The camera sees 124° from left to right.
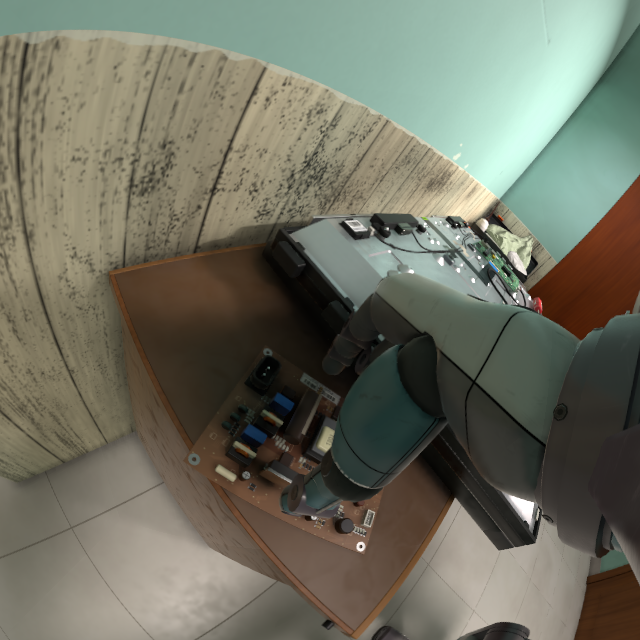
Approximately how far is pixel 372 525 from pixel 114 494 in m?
0.683

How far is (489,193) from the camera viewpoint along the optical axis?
3.221ft

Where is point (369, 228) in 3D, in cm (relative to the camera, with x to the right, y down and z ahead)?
(5.7, -10.5, 32.6)

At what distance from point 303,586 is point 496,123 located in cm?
85.9

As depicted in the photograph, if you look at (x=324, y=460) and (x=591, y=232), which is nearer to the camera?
(x=324, y=460)

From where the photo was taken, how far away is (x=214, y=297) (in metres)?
0.287

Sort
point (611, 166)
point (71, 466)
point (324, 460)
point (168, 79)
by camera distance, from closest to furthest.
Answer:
1. point (324, 460)
2. point (168, 79)
3. point (71, 466)
4. point (611, 166)

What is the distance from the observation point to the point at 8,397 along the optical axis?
23.3 cm

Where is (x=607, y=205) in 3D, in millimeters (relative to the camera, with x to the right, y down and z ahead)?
(1325, -528, 824)

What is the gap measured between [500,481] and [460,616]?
1.345 metres

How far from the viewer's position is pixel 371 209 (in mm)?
520

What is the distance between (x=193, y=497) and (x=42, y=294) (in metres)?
0.328

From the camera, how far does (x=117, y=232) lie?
224 millimetres

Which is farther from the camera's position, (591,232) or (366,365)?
(591,232)

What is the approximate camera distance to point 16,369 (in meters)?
0.223

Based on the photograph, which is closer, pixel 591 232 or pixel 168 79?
pixel 168 79

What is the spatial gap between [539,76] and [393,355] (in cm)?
83.6

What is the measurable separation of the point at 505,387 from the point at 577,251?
154.0cm

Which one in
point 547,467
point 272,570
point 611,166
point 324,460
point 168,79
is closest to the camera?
point 547,467

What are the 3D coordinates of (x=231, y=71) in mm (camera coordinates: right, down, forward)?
(-70, -195, 167)

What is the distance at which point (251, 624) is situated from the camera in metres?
0.451

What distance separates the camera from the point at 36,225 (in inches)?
5.96

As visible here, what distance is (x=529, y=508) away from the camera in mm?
211
